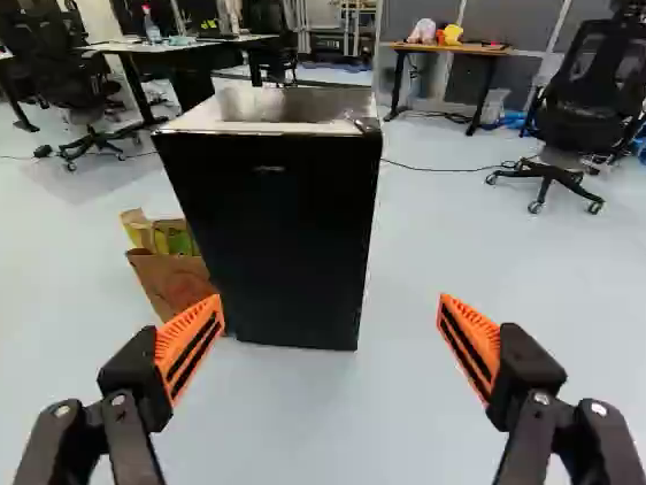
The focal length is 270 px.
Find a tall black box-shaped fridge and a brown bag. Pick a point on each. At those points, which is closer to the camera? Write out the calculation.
Tall black box-shaped fridge: pixel (276, 230), depth ~ 65.6 cm
Brown bag: pixel (169, 285), depth ~ 100.6 cm
Comparison: 65.6 < 100.6
Closer: tall black box-shaped fridge
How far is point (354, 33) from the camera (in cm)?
494.3
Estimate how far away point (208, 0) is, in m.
2.143
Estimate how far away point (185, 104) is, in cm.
335.9
